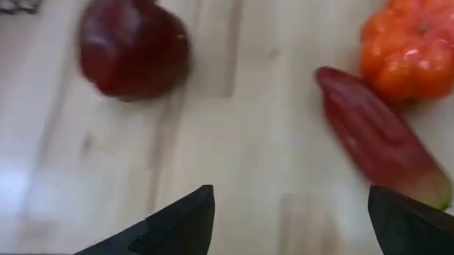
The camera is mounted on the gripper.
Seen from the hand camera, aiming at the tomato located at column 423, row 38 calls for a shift up.
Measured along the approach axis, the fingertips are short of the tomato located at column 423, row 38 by 0.08 m.
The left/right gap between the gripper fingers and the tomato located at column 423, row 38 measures 0.08 m to the right.
